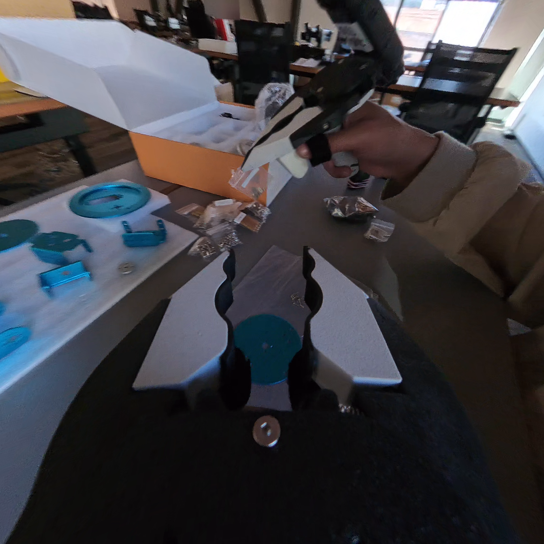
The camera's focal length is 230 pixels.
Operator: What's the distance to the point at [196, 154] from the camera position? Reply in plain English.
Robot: The depth is 16.2 in.
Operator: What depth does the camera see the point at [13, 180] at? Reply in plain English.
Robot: Roughly 66.9 in from the viewpoint.
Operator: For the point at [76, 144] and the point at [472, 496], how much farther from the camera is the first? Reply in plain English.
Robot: The gap is 41.5 in.
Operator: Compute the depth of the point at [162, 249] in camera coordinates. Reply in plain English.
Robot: Close to 13.4 in.
